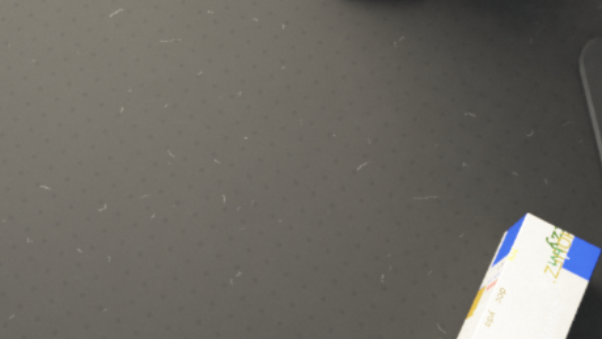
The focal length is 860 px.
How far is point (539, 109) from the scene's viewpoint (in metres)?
0.578

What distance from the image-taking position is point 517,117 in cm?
57.4

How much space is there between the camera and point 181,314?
0.507 meters

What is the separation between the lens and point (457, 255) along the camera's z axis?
537 mm

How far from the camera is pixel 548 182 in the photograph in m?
0.560
